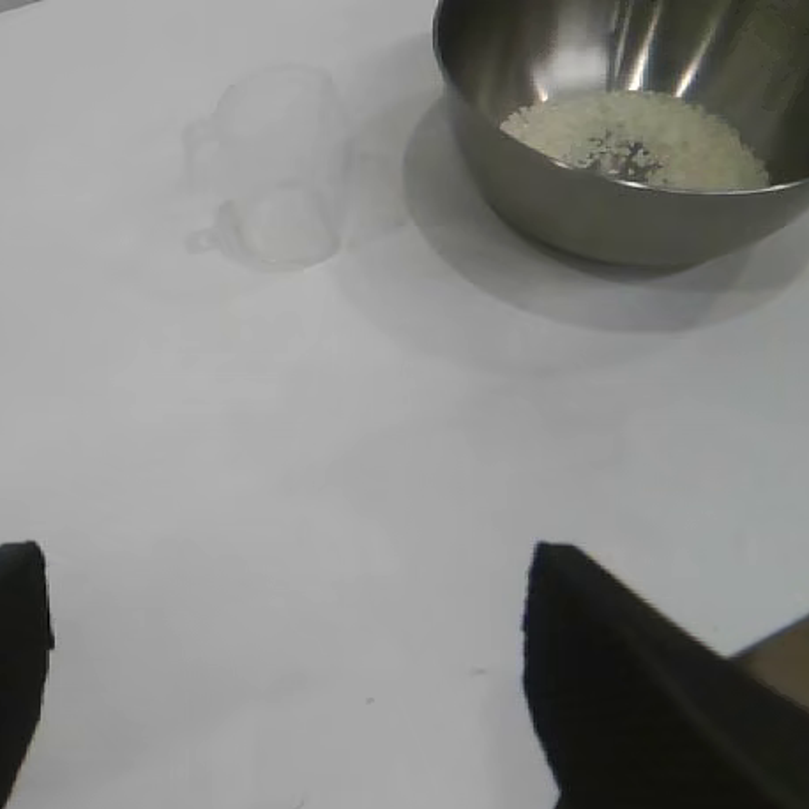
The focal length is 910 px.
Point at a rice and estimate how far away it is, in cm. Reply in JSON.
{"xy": [638, 136], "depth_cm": 50.3}
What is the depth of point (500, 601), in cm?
36.1
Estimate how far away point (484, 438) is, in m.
0.403
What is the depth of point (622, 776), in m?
0.094
